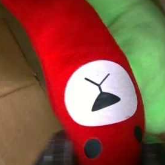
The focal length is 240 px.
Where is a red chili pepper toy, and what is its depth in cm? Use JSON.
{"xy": [97, 116], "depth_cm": 7.8}
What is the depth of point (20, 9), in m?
0.10
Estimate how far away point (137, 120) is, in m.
0.08
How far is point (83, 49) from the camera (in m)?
0.09
